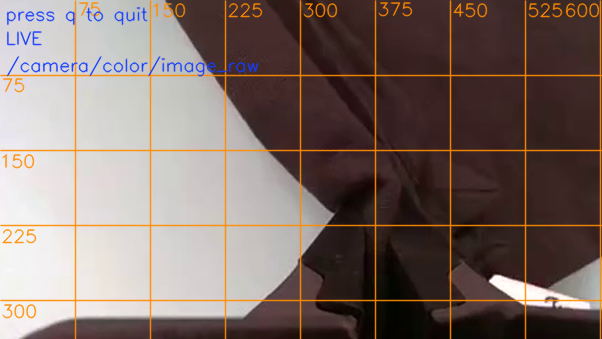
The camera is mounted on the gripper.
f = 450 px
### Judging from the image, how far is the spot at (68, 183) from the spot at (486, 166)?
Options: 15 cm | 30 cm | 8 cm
15 cm

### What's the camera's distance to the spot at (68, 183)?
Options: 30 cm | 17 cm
17 cm

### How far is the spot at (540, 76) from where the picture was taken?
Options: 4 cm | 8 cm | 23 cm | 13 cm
13 cm

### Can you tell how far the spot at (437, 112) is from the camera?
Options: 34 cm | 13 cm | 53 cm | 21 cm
13 cm

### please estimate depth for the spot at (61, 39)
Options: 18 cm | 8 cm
18 cm

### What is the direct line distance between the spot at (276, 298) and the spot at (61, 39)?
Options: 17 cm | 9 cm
17 cm

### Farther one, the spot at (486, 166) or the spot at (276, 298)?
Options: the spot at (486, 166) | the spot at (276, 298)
the spot at (486, 166)

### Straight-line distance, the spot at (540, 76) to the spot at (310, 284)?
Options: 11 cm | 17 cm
11 cm

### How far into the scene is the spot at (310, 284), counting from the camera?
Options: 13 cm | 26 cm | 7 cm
7 cm

